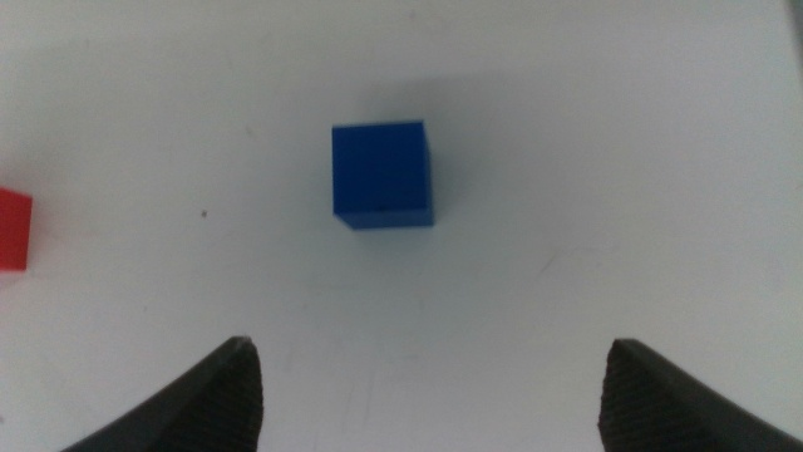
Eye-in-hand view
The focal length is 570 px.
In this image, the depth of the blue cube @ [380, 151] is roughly 11.9in.
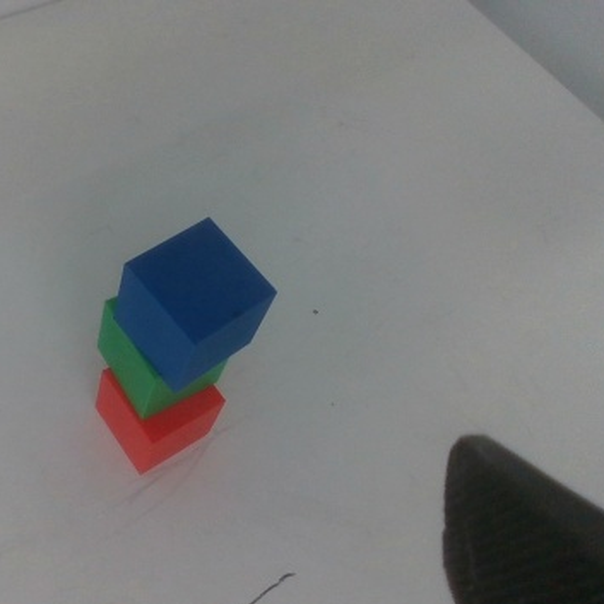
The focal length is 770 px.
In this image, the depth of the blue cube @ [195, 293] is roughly 13.5in.
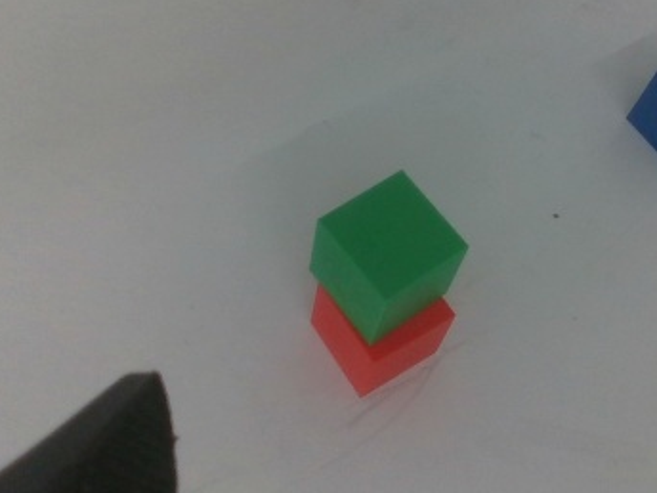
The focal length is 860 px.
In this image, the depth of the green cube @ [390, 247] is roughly 15.0in.
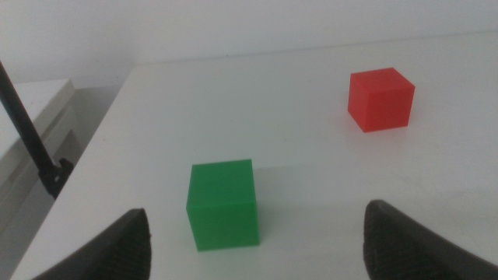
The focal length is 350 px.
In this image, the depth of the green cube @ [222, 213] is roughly 10.2in.
